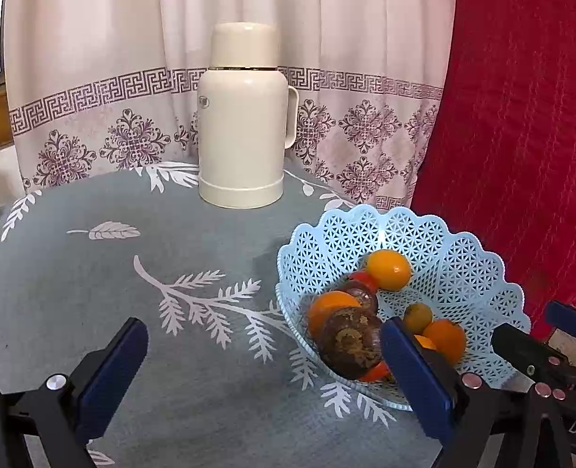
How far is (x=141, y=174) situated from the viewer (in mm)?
435

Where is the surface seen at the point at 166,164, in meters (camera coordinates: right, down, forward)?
(-0.213, -0.124, 0.472)

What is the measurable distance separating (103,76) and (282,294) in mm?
515

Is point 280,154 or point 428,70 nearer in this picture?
point 280,154

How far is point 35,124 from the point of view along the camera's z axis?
0.342m

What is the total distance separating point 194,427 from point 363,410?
0.111m

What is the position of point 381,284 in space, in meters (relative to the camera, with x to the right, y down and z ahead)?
(0.086, 0.046, 0.255)

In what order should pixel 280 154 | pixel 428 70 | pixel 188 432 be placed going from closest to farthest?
pixel 188 432 → pixel 280 154 → pixel 428 70

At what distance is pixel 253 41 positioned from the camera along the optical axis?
29.5 cm

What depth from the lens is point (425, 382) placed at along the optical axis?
72 mm

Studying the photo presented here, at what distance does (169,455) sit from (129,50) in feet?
1.903

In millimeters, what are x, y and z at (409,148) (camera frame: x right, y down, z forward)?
(411, -285, 883)

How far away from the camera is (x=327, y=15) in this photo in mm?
566

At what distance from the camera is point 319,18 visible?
1.603 feet

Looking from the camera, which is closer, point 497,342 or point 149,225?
point 497,342

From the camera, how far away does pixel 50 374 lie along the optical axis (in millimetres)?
148

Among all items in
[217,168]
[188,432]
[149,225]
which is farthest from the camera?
[217,168]

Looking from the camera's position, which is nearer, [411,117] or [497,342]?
[497,342]

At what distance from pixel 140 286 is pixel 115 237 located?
97mm

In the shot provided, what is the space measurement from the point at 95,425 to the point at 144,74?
54.8cm

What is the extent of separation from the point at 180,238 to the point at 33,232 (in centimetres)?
23.1

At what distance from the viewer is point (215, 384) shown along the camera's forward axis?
174mm

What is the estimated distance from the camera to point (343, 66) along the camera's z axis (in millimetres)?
657
